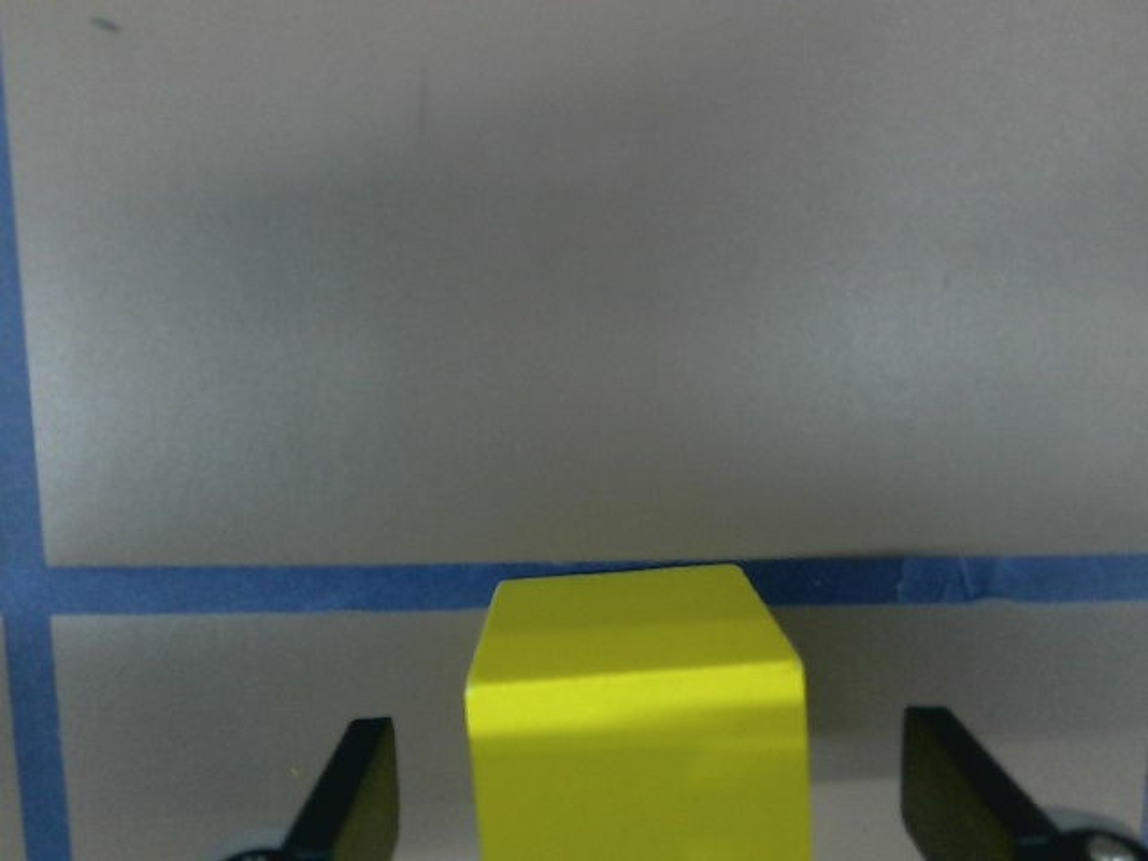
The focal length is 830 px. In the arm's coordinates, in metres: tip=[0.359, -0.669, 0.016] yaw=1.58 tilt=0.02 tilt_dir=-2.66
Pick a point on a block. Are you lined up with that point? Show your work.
Block: at (635, 700)
Where the gripper would land: (643, 732)
Gap right in the image: about -0.003 m
Gap up in the image: about 0.023 m
Image right, in the arm's axes = (cos(yaw), sin(yaw)) = (cos(1.58), sin(1.58)) = (-0.009, 1.000)
Image up, in the arm's axes = (-sin(yaw), cos(yaw)) = (-1.000, -0.009)
Move = gap right * image right + gap up * image up = -0.003 * (-0.009, 1.000) + 0.023 * (-1.000, -0.009) = (-0.023, -0.003) m
New position = tip + move = (0.359, -0.669) + (-0.023, -0.003) = (0.336, -0.672) m
Length of the move = sqrt((-0.023)^2 + (-0.003)^2) = 0.023 m
Lined up (within 0.02 m)? 0.023 >= 0.02, so no
